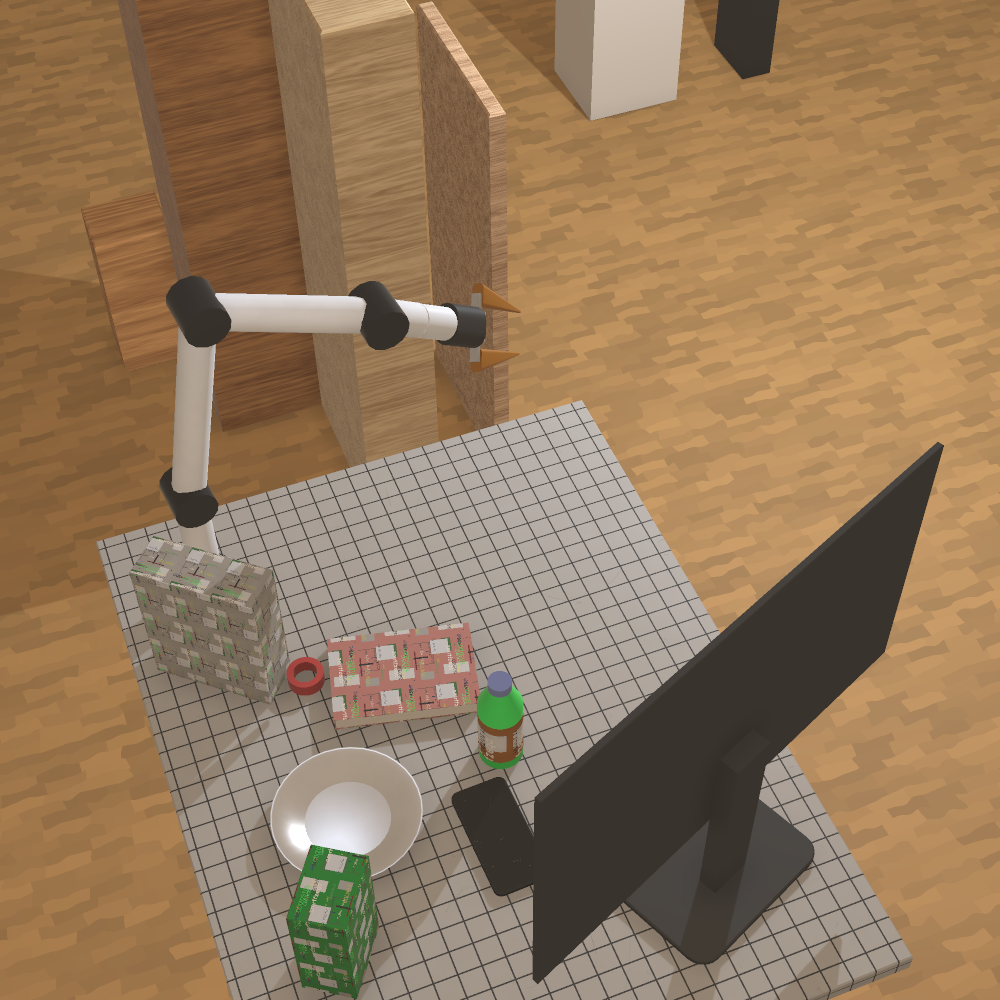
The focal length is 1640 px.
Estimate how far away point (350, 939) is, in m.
1.77
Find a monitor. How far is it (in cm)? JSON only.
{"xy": [720, 752], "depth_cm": 174.4}
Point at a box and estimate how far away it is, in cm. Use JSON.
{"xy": [333, 921], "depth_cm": 174.9}
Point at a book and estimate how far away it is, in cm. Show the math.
Pixel: (402, 675)
Endpoints: (331, 684), (475, 667)
Size in pixels = √((475 - 331)² + (684 - 667)²) = 145 px
Real size ≈ 18.9 cm
Distance from the camera = focal length × real size / size in pixels = 1640 × 18.9 / 145 = 213.8 cm
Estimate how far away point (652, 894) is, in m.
1.94
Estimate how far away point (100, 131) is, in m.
4.37
